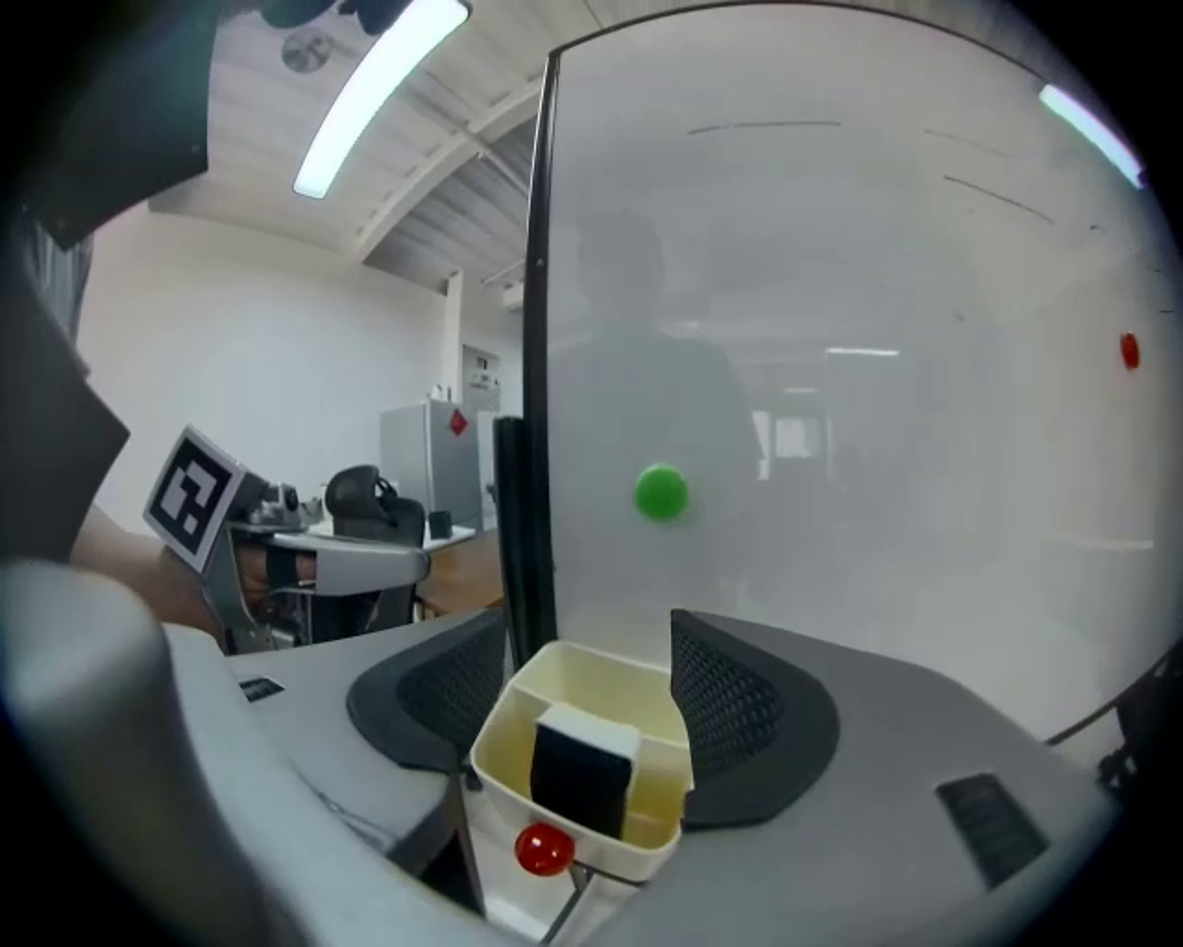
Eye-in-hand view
Give me the width of the green magnet, please. Give it in millimeters. Leave out the unit.
Answer:
34
